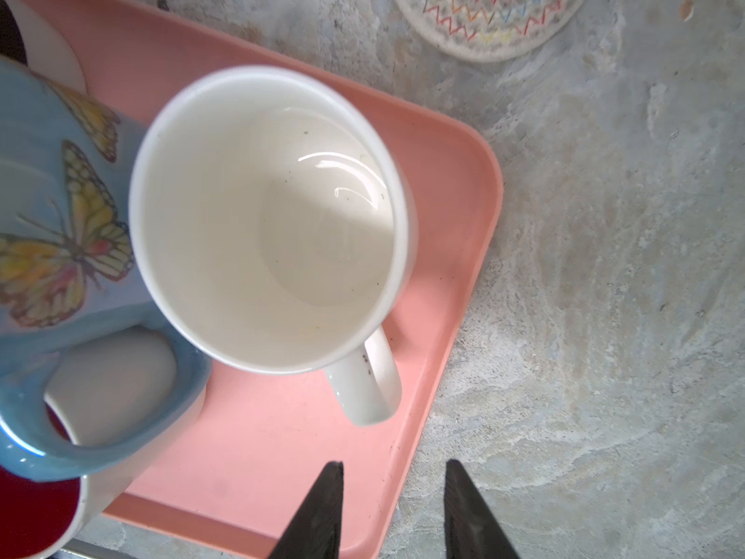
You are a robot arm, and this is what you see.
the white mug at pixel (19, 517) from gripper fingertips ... 16.3 centimetres
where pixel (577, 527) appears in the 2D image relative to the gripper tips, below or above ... Below
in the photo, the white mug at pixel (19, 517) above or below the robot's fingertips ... Below
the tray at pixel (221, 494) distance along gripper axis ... 7.3 centimetres
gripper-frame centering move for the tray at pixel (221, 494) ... Left by 10.7 centimetres, down by 11.2 centimetres
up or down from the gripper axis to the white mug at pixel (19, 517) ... Down
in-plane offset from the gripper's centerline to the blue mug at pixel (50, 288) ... Left by 8.5 centimetres, up by 5.5 centimetres
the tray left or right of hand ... Left
